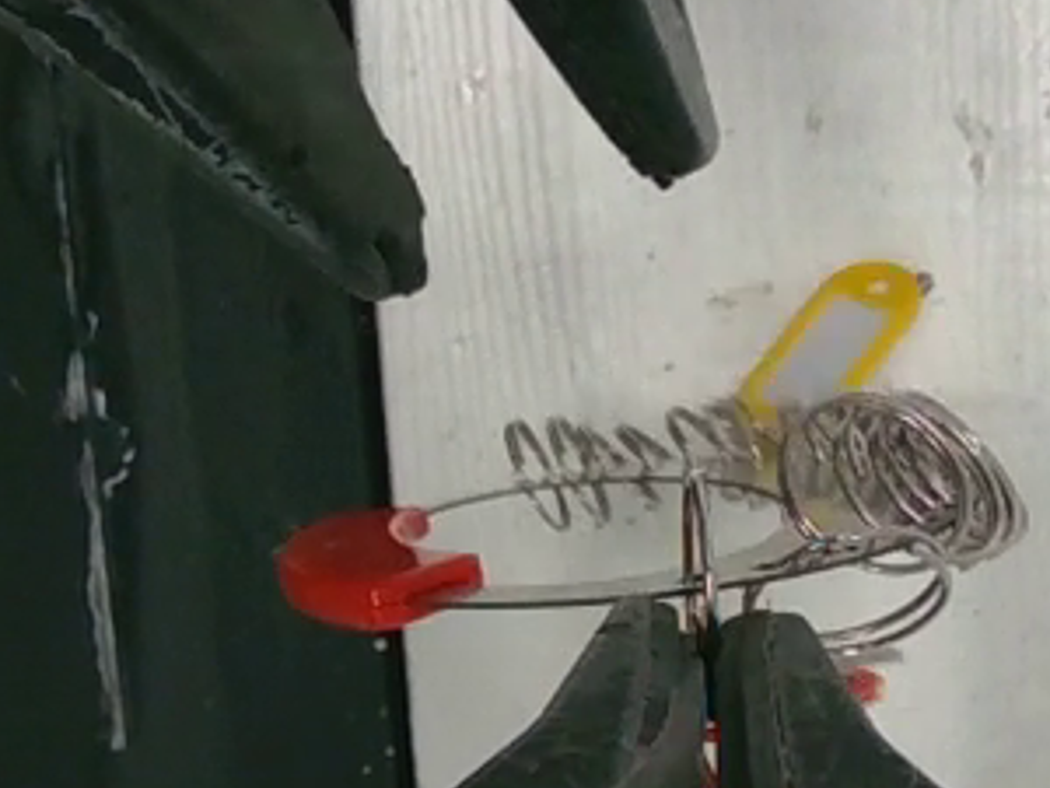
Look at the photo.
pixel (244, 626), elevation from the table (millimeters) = 0
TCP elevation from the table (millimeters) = 175
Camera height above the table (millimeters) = 320
